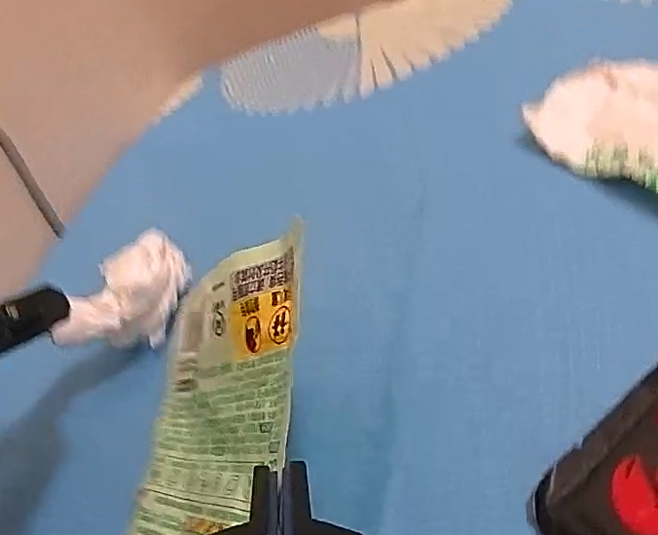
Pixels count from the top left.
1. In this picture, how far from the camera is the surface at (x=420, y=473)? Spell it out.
One hundred sixty millimetres.
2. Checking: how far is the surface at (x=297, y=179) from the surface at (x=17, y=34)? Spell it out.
Two hundred sixty-four millimetres.
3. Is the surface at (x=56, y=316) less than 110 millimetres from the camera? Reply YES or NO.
NO.
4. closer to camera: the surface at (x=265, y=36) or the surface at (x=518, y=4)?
The surface at (x=518, y=4).
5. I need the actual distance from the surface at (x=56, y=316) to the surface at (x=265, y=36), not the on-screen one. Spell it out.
Six hundred forty millimetres.
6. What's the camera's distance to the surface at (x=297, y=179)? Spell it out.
Three hundred twenty-three millimetres.
